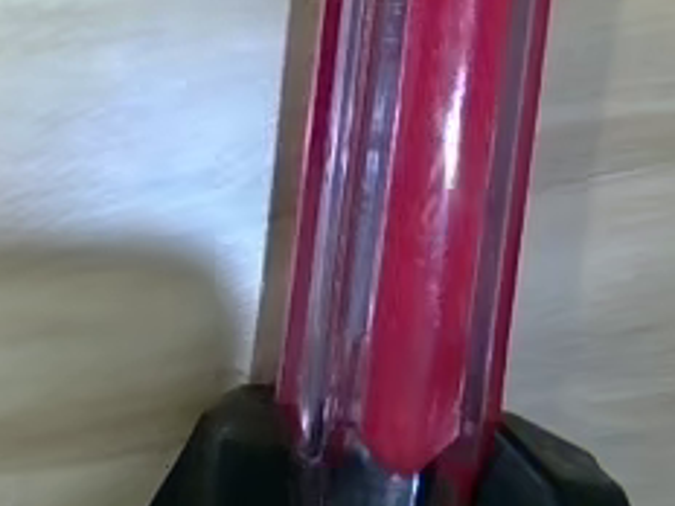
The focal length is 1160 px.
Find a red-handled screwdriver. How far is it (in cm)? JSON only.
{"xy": [411, 173], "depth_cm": 10.1}
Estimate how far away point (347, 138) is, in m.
0.102
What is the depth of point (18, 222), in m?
0.116
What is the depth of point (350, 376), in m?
0.104
